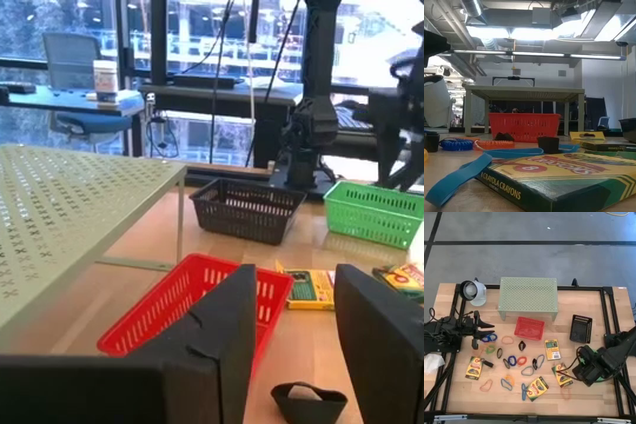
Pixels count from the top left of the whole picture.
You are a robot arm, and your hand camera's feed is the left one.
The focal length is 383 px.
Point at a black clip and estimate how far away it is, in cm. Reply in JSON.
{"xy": [309, 400], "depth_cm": 28.4}
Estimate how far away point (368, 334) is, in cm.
8.1
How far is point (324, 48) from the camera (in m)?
0.647
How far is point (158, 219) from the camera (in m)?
0.607
